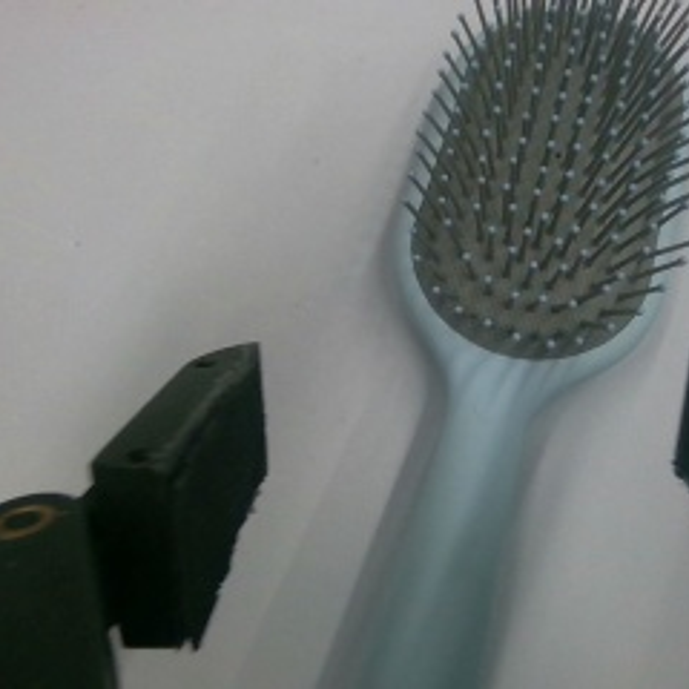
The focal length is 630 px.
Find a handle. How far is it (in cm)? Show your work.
Pixel: (426, 638)
Opposite edges: (404, 523), (507, 548)
Apparent size = sqrt((507 - 404)^2 + (548 - 523)^2) = 106 px
Actual size ≈ 2.7 cm
Depth = focal length * actual size / apparent size = 630 * 2.7 / 106 = 16.0 cm
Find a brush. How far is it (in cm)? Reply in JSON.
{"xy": [561, 167], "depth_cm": 16.1}
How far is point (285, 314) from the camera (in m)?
0.18
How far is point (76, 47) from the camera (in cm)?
20.8
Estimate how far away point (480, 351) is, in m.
0.16
